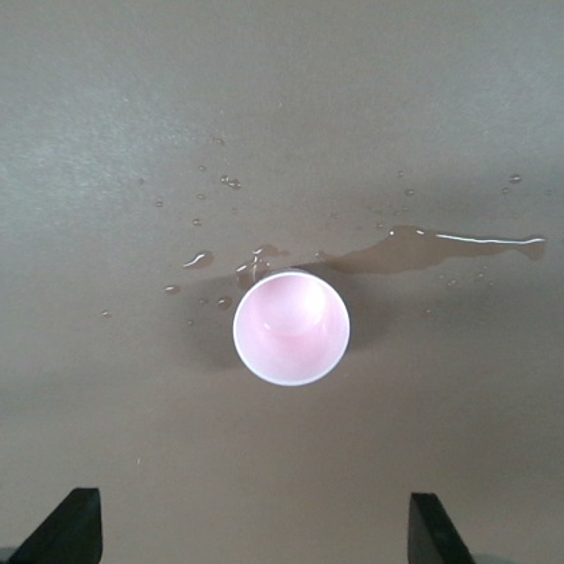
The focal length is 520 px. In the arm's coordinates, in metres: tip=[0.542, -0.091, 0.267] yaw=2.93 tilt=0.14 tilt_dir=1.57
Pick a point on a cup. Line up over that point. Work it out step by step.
Cup: pixel (292, 321)
Where the gripper would land: (265, 325)
Offset right in the image ≈ 0.022 m
Offset up in the image ≈ 0.005 m
Image right, in the arm's axes = (cos(yaw), sin(yaw)) = (cos(2.93), sin(2.93)) = (-0.978, 0.210)
Image up, in the arm's axes = (-sin(yaw), cos(yaw)) = (-0.210, -0.978)
Move = offset right · image right + offset up · image up = 0.022 · (-0.978, 0.210) + 0.005 · (-0.210, -0.978) = (-0.023, 0.000) m
Goal = tip + move = (0.542, -0.091) + (-0.023, 0.000) = (0.519, -0.091) m
Length of the move = √((-0.023)² + 0.000²) = 0.023 m
Already lined up (within 0.02 m)? 0.023 ≥ 0.02, so no
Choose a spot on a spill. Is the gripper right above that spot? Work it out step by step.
Spill: pixel (412, 247)
Where the gripper would land: (265, 325)
Offset right in the image ≈ 0.119 m
Offset up in the image ≈ 0.060 m
Image right, in the arm's axes = (cos(yaw), sin(yaw)) = (cos(2.93), sin(2.93)) = (-0.978, 0.210)
Image up, in the arm's axes = (-sin(yaw), cos(yaw)) = (-0.210, -0.978)
Move = offset right · image right + offset up · image up = 0.119 · (-0.978, 0.210) + 0.060 · (-0.210, -0.978) = (-0.129, -0.034) m
Goal = tip + move = (0.542, -0.091) + (-0.129, -0.034) = (0.413, -0.125) m
Length of the move = √((-0.129)² + (-0.034)²) = 0.133 m
Lined up (within 0.02 m)? 0.133 ≥ 0.02, so no
